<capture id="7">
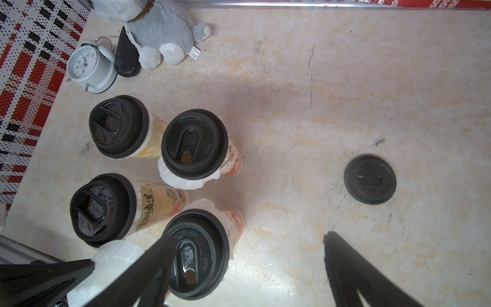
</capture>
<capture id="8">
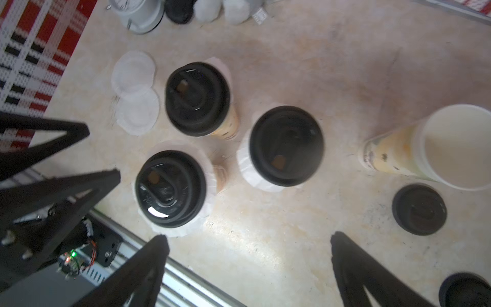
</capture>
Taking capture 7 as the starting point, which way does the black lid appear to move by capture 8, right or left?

right

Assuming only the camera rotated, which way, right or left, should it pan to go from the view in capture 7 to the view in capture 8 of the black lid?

left

